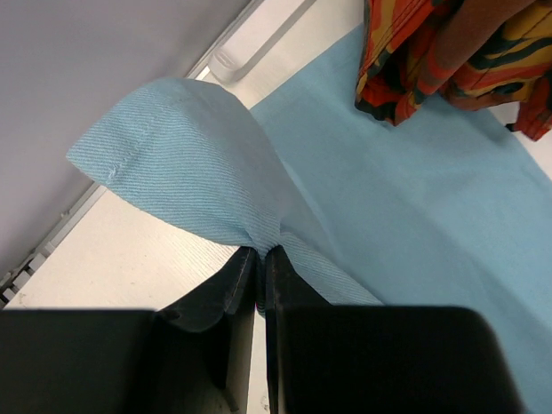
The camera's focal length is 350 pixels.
Can you tell how far point <298, 118> is from the camera? Round it. Reply in plain English.
The z-distance from the camera to point <298, 118> is 35 cm.
Is point <252, 41> nearer to the camera than point <90, 51>, or the other way round? Reply in plain English.
Checking point <90, 51> against point <252, 41>, the one with less depth is point <90, 51>.
How far is point <359, 195> from where the picture was taken? Round it. Reply in plain English.
Point <359, 195> sits 35 cm from the camera.
In this picture, how far from the camera is point <216, 24>? Round it. Reply in plain English.
Relative to the camera, point <216, 24> sits at a depth of 36 cm.
Find the distance between point <499, 322> and the camera. Round it. Reply in plain English.
The depth at point <499, 322> is 35 cm.
